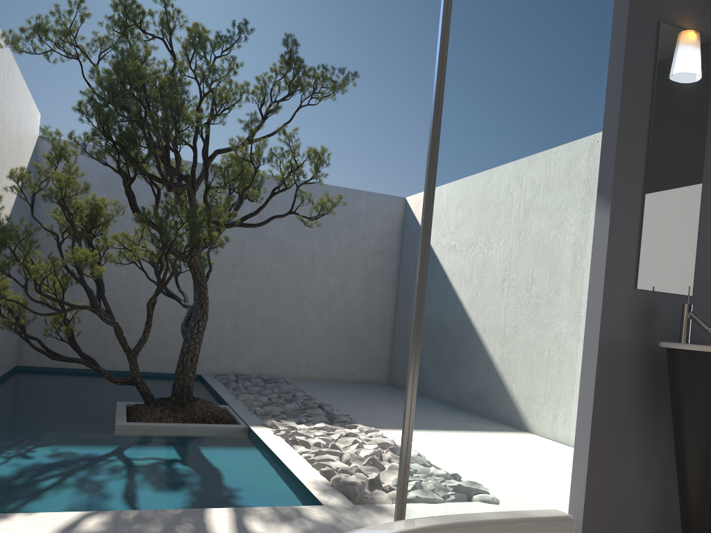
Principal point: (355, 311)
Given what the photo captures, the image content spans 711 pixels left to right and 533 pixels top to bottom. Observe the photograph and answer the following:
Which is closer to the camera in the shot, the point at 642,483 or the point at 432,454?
the point at 432,454

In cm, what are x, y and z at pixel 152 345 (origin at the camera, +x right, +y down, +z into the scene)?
(-259, 45, 784)

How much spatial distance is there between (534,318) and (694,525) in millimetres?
1072

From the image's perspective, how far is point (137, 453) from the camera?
3.96 meters

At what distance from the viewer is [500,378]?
2791 millimetres

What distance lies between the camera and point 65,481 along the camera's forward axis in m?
3.26

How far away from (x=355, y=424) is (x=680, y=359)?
122 inches

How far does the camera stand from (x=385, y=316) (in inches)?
353

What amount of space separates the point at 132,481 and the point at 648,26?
3482 mm

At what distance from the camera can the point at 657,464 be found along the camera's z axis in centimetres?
298

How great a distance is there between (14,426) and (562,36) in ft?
14.1

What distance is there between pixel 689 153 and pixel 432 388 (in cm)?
173

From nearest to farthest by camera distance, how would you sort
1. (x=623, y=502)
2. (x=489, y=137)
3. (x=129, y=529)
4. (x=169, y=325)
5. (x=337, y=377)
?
(x=129, y=529) → (x=489, y=137) → (x=623, y=502) → (x=169, y=325) → (x=337, y=377)

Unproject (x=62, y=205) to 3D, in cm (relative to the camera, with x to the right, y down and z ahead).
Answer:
(-204, -73, 427)

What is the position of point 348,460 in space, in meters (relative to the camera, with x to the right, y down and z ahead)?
(-0.05, 0.98, 4.01)

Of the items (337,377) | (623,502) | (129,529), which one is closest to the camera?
(129,529)

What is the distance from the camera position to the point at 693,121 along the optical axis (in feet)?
9.81

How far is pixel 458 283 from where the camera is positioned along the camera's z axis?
2.70 m

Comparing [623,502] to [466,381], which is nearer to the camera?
[466,381]

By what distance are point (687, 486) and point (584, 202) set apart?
4.39ft

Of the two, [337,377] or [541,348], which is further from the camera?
[337,377]

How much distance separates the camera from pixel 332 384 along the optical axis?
830cm

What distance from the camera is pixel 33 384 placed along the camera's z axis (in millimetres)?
6310
